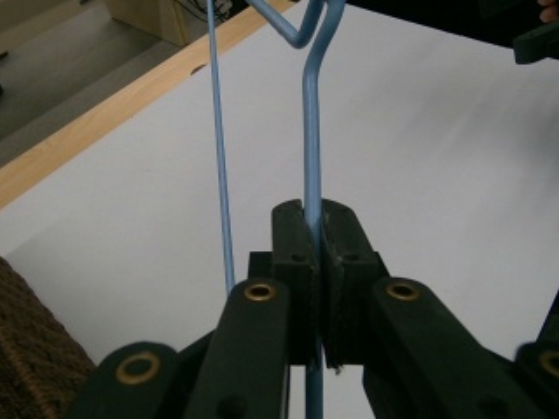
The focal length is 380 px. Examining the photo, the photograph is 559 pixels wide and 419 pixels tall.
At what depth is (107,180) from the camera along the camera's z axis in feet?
1.405

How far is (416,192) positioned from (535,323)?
0.150 meters

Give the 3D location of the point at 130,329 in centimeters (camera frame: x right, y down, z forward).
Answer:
(-12.9, 10.3, 32.3)

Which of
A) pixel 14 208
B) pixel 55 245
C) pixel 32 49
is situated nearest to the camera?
pixel 55 245

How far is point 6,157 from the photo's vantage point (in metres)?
1.349

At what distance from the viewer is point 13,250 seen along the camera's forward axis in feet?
1.250

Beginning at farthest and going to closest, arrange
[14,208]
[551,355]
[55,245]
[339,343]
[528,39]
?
[14,208] → [55,245] → [528,39] → [339,343] → [551,355]

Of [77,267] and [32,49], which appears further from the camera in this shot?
[32,49]

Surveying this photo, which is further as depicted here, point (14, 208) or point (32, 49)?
point (32, 49)

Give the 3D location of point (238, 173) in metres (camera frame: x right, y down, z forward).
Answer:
(-0.046, -0.040, 0.420)

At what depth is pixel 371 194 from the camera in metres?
0.389

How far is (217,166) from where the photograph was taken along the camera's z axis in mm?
429

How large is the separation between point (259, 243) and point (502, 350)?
0.712 feet

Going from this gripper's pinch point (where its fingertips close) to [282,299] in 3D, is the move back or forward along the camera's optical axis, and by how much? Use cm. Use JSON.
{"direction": "back", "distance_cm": 4.4}

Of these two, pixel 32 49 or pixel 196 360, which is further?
pixel 32 49

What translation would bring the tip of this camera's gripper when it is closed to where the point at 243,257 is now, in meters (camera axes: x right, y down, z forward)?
(-0.041, 0.038, 0.243)

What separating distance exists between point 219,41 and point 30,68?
1535 mm

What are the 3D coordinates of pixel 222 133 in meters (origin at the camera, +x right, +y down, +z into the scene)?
(-0.067, -0.090, 0.447)

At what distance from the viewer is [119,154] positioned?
0.452 meters

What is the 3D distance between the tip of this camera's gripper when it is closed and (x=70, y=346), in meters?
0.267

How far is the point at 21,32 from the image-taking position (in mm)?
1211

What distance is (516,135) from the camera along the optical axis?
421mm

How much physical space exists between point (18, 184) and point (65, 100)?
126.7 cm

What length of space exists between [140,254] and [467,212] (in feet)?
1.047

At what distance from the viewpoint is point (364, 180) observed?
40.0 centimetres

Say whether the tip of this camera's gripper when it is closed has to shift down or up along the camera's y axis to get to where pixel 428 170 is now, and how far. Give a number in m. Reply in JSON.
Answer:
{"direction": "up", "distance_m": 0.049}

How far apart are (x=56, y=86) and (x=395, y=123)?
1.635m
